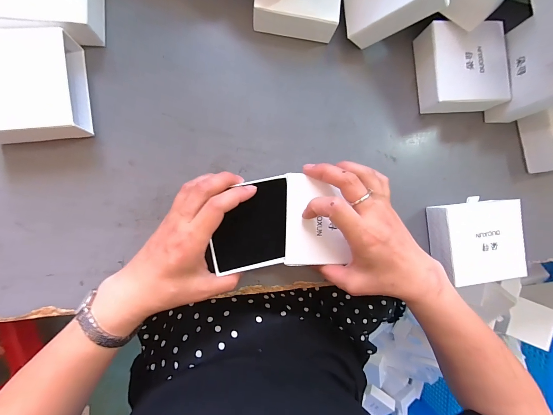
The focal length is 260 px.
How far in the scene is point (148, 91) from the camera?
0.279 m

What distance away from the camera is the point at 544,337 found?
0.597 metres

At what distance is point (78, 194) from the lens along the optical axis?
275mm

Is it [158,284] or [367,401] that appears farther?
[367,401]

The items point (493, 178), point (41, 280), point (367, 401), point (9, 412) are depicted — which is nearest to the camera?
point (9, 412)

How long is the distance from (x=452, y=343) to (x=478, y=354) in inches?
0.91

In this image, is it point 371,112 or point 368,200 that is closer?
point 368,200

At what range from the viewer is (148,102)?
27.8 centimetres

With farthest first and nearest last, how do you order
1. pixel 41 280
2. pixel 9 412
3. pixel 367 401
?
pixel 367 401 → pixel 41 280 → pixel 9 412

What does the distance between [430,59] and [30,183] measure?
45.3cm

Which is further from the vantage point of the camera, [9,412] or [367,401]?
[367,401]

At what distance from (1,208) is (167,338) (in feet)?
0.767

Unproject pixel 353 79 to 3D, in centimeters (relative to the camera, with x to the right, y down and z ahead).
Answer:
(9.3, -15.5, 31.6)

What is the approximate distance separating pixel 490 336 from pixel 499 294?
32.1cm

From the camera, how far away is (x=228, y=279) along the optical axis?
25.9 centimetres

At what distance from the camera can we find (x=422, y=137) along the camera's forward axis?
1.104ft

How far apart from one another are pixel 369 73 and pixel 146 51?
0.845ft

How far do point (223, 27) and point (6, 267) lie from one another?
0.346m

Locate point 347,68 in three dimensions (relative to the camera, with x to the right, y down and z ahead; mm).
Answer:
(86, -168, 316)

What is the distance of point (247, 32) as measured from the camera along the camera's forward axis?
0.996 ft

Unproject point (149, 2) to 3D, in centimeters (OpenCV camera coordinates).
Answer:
(-13.9, -22.5, 28.7)

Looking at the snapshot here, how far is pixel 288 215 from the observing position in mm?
263

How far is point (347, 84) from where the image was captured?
1.032ft
